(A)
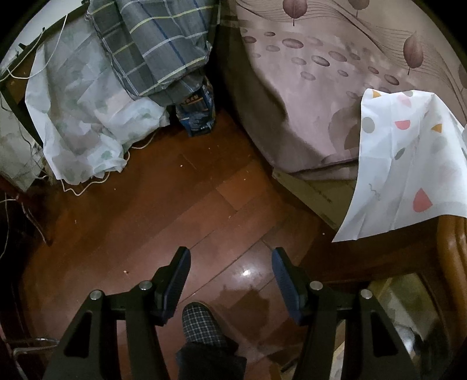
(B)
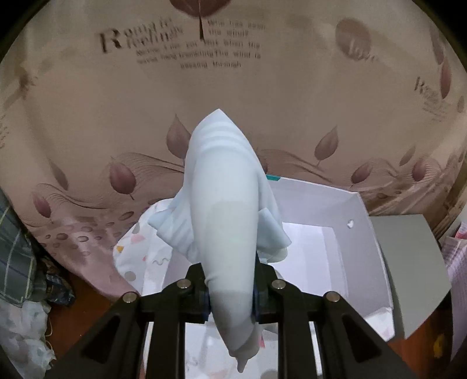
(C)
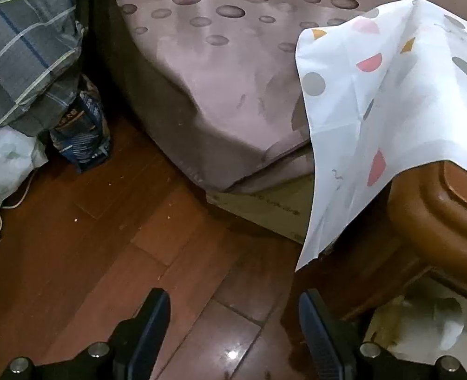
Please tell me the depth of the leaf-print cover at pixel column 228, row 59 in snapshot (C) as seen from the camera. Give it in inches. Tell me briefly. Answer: Approximately 16.9 inches.
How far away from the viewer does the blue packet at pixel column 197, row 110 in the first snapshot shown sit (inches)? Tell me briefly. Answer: Somewhere near 24.2 inches.
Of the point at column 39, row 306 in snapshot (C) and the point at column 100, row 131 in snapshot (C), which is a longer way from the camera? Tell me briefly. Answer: Probably the point at column 100, row 131 in snapshot (C).
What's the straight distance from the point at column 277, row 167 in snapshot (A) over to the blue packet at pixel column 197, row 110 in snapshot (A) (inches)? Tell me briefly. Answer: I'd say 14.8 inches.
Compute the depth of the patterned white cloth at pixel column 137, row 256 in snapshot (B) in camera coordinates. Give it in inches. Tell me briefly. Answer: The depth is 15.0 inches.
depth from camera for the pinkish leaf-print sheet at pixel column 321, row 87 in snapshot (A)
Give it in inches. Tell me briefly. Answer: It's about 12.4 inches away.
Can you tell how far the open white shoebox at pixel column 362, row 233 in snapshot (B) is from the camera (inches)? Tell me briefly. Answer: It's about 9.4 inches away.
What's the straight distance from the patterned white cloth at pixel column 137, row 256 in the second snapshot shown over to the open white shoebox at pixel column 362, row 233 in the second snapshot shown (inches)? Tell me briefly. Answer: Somewhere around 18.8 inches.
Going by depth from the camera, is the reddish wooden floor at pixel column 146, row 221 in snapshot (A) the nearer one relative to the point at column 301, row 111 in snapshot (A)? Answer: No
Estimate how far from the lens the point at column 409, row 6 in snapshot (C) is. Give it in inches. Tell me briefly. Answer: I'd say 10.5 inches.
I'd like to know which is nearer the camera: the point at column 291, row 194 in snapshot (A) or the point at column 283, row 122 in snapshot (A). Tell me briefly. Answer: The point at column 283, row 122 in snapshot (A), by the look of it.
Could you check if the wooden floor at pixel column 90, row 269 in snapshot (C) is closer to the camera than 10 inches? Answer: No
